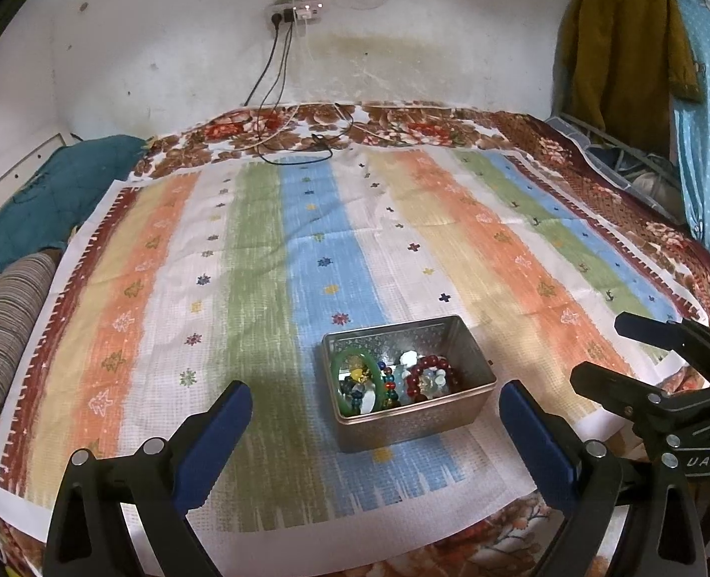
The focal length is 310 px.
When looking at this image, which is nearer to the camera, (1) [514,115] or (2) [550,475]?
(2) [550,475]

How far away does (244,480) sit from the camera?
0.224 meters

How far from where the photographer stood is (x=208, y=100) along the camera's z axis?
84.7 cm

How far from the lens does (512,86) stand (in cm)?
99.7

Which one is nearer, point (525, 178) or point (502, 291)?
point (502, 291)

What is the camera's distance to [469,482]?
21.7 cm

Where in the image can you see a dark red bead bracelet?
(432, 362)

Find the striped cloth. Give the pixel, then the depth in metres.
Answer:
(420, 250), 0.481 metres

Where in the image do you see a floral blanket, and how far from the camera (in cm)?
[320, 125], 90.9 cm

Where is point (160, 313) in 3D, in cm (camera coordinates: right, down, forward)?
(-27.4, 3.2, 36.9)

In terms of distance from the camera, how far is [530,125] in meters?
0.997

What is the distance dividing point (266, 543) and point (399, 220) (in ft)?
1.693

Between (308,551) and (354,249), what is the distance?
40.9 cm

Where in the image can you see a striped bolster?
(6, 314)

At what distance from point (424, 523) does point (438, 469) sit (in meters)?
0.054

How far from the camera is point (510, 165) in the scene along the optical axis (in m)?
0.829

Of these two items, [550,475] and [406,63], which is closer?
[550,475]

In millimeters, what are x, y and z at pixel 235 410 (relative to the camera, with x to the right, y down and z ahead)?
(-43, 43, 97)

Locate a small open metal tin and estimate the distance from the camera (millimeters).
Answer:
[410,422], 235 millimeters

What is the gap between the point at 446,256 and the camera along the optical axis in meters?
0.473

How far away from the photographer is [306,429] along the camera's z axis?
268 millimetres

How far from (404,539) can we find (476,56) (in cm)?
141.2

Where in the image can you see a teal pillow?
[46, 205]
